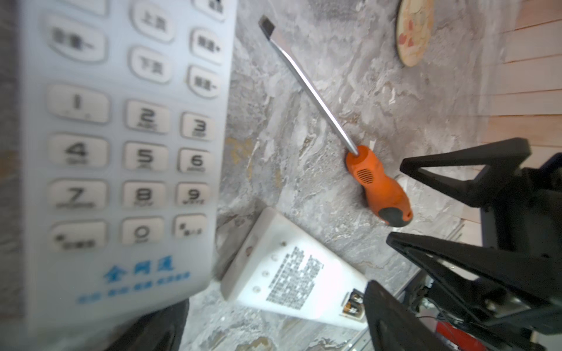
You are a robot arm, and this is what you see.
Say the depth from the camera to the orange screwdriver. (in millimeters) It's about 162 millimeters away.
